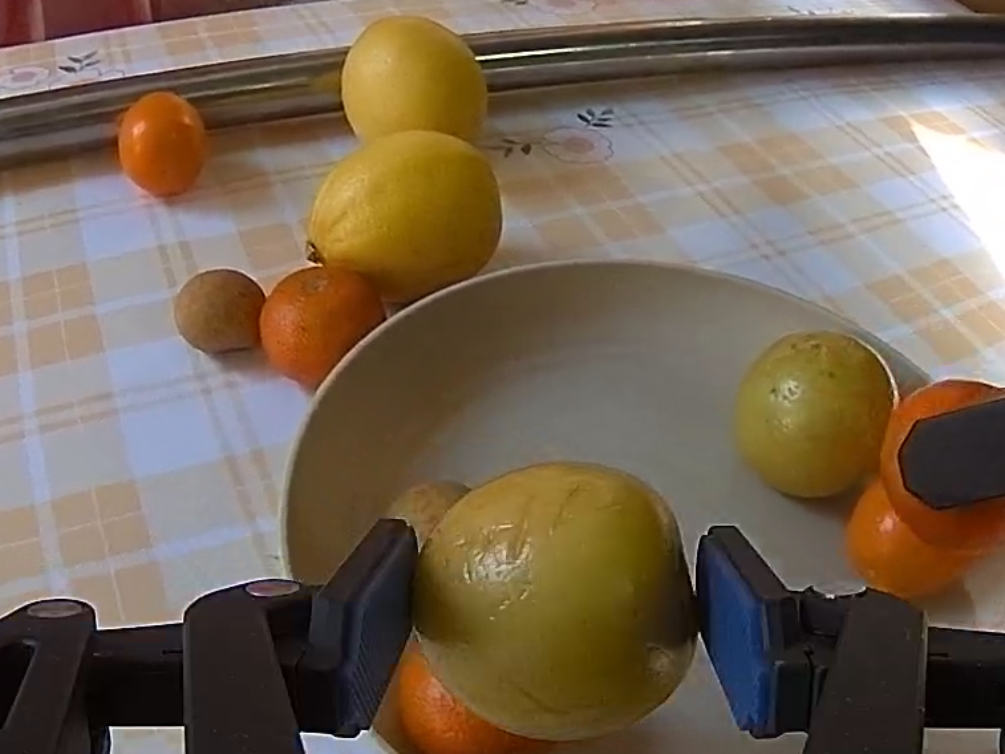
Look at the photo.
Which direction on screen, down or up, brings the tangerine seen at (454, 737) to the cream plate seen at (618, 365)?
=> up
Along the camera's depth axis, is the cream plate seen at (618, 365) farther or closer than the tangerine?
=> farther
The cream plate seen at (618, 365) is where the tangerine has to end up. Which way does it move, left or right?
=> right
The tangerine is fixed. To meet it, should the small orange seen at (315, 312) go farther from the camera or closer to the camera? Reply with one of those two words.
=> closer
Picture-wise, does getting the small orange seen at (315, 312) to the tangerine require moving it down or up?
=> down
